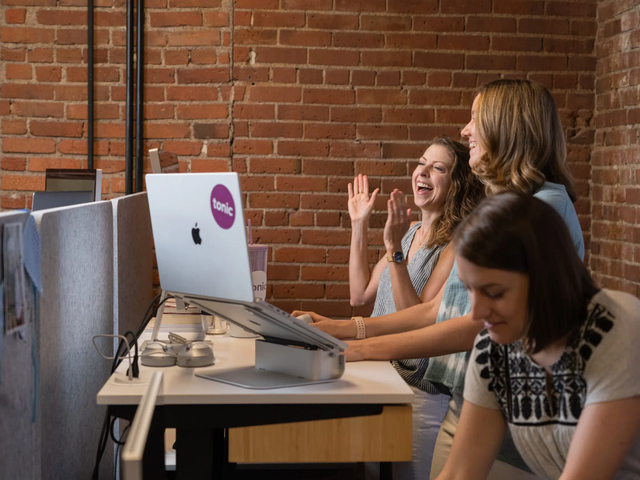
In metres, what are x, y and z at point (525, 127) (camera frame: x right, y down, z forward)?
(0.52, -0.28, 1.75)

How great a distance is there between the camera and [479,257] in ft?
3.71

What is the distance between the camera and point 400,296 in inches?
82.7

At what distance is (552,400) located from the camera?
47.2 inches

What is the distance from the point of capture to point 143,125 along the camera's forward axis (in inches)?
117

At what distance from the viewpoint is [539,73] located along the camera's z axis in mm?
3005

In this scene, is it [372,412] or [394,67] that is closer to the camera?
[372,412]

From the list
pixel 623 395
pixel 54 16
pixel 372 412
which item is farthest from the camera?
pixel 54 16

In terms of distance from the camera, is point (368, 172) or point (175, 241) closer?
point (175, 241)

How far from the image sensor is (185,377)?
151 centimetres

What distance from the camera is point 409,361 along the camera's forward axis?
6.60 feet

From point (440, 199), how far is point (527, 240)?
117 centimetres

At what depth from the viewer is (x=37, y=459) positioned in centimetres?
130

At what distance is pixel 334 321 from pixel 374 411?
0.49m

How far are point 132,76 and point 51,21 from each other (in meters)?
0.41

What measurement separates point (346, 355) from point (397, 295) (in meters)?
0.48

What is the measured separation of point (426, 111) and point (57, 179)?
1.57 m

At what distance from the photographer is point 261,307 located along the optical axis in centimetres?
135

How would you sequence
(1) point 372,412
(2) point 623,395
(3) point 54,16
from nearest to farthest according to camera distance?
(2) point 623,395
(1) point 372,412
(3) point 54,16

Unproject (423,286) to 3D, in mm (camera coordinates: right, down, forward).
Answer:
(329, 149, 2196)

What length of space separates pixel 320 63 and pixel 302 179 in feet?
1.65

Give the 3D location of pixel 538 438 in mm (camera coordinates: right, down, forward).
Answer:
(386, 352, 1224)
